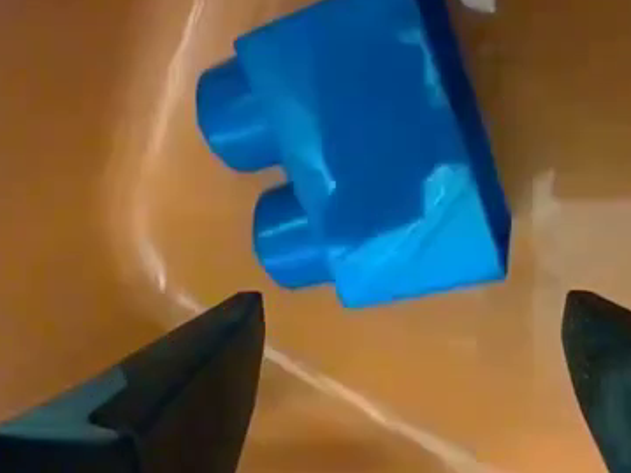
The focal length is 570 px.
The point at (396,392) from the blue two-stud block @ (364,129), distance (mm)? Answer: 103 mm
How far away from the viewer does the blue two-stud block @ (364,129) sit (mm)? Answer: 118 mm
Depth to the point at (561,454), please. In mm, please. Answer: 176 mm
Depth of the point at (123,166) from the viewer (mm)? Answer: 180 mm
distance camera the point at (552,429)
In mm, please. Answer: 174 mm
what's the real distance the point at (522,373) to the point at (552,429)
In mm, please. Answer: 23 mm
